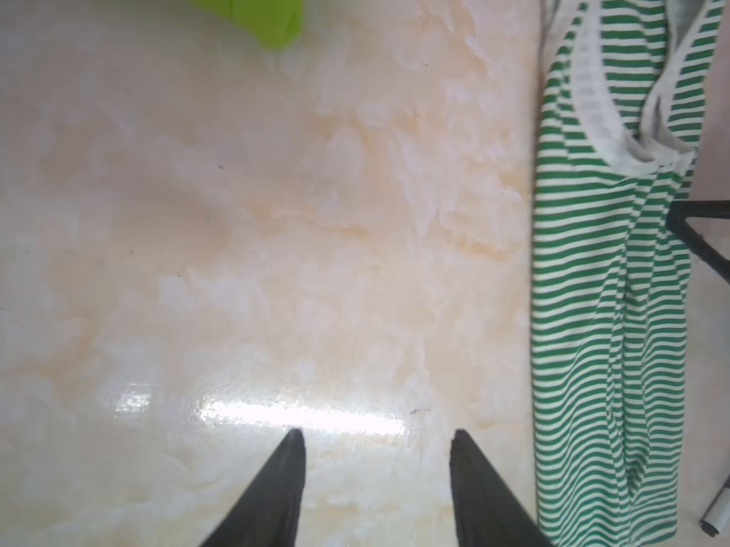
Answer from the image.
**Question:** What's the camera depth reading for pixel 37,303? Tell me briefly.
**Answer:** It's 148 mm away.

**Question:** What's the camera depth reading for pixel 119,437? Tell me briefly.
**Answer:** It's 166 mm away.

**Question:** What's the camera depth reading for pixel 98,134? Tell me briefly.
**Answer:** It's 146 mm away.

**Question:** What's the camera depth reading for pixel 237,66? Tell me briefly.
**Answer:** It's 159 mm away.

